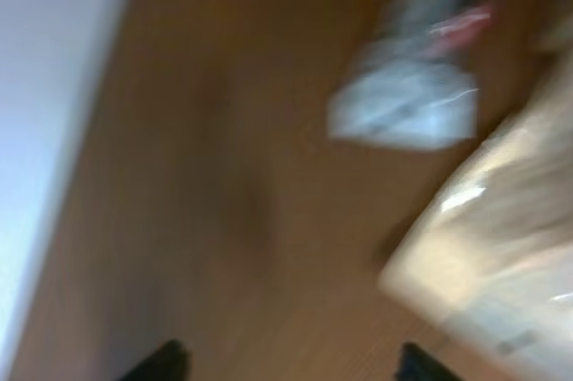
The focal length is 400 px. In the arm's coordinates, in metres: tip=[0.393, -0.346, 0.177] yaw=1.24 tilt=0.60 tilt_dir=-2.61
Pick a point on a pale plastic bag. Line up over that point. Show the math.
Pale plastic bag: at (548, 267)
Spot straight below the gripper: (423, 257)
Error right in the image ≈ 0.068 m
Error up in the image ≈ 0.001 m
Image right, in the arm's axes = (cos(yaw), sin(yaw)) = (cos(1.24), sin(1.24)) = (0.325, 0.946)
Image up, in the arm's axes = (-sin(yaw), cos(yaw)) = (-0.946, 0.325)
Move = error right * image right + error up * image up = 0.068 * (0.325, 0.946) + 0.001 * (-0.946, 0.325) = (0.021, 0.065) m
Target = tip + move = (0.393, -0.346) + (0.021, 0.065) = (0.414, -0.281) m
Distance to move = sqrt(0.021^2 + 0.065^2) = 0.068 m
Lined up before the move (within 0.02 m)? 0.068 >= 0.02, so no
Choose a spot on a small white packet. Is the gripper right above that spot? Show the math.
Small white packet: at (406, 103)
Spot straight below the gripper: (423, 257)
Error right in the image ≈ -0.012 m
Error up in the image ≈ 0.100 m
Image right, in the arm's axes = (cos(yaw), sin(yaw)) = (cos(1.24), sin(1.24)) = (0.325, 0.946)
Image up, in the arm's axes = (-sin(yaw), cos(yaw)) = (-0.946, 0.325)
Move = error right * image right + error up * image up = -0.012 * (0.325, 0.946) + 0.100 * (-0.946, 0.325) = (-0.099, 0.021) m
Target = tip + move = (0.393, -0.346) + (-0.099, 0.021) = (0.294, -0.325) m
Distance to move = sqrt((-0.099)^2 + 0.021^2) = 0.101 m
Lined up (within 0.02 m)? 0.101 >= 0.02, so no
